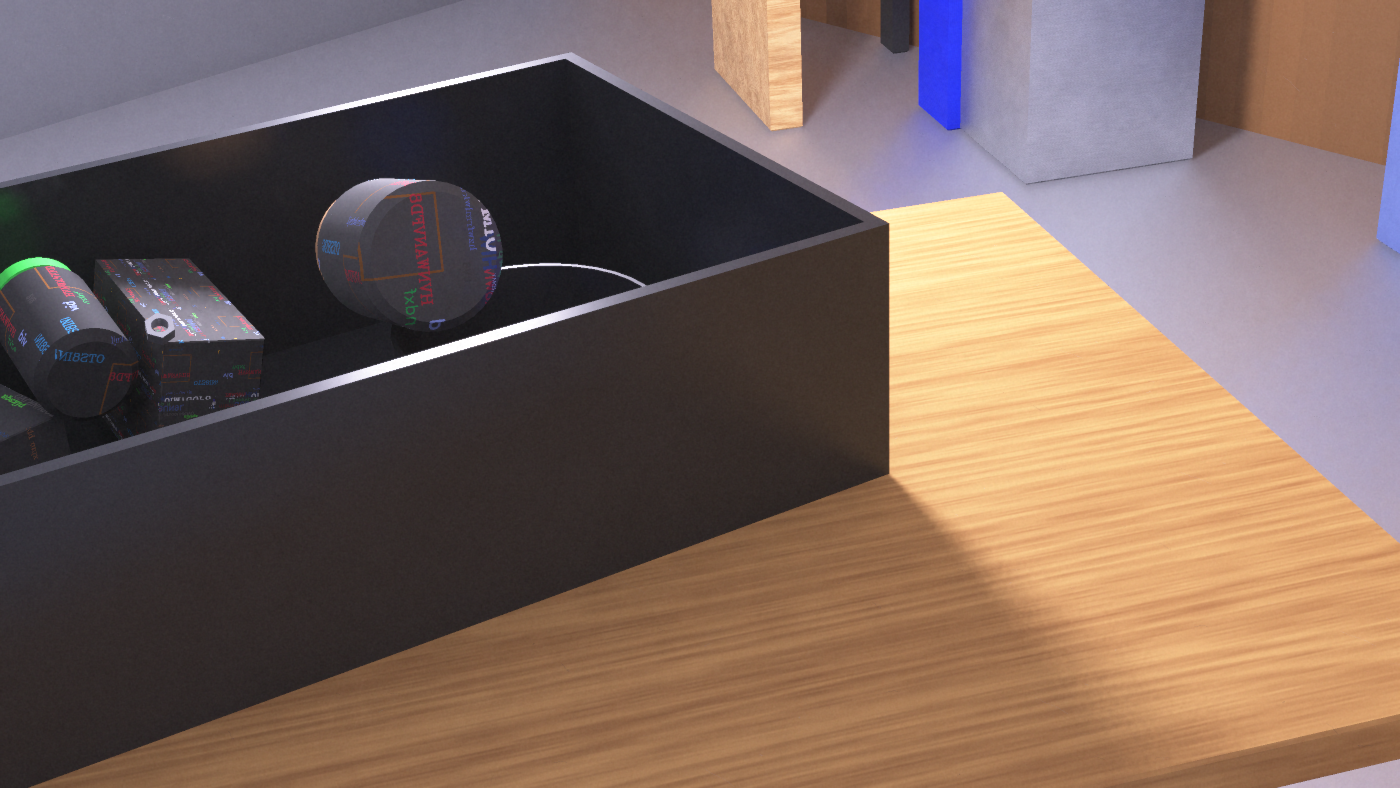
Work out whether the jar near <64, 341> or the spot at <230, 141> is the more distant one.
spot at <230, 141>

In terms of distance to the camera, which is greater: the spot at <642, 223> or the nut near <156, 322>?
spot at <642, 223>

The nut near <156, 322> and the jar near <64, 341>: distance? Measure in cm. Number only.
5.6

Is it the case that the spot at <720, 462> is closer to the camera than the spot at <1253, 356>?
yes

